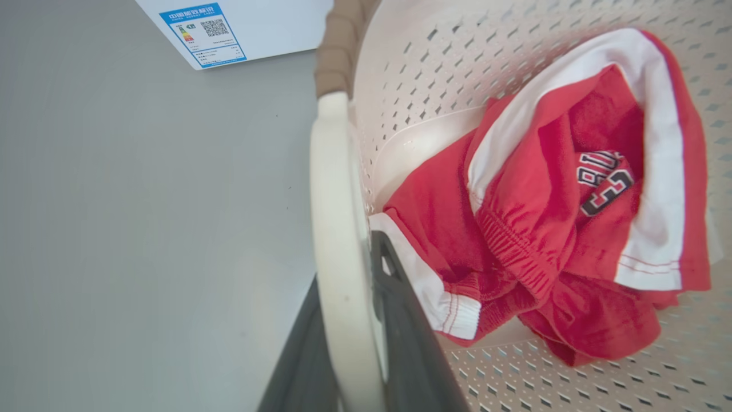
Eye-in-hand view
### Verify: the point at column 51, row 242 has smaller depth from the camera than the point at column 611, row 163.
no

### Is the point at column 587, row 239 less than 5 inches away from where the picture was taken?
no

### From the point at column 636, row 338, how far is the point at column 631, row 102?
5.5 inches

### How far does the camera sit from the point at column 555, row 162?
6.2 inches

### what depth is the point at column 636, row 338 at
6.3 inches

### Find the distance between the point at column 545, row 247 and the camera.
6.0 inches

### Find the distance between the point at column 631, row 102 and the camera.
6.1 inches

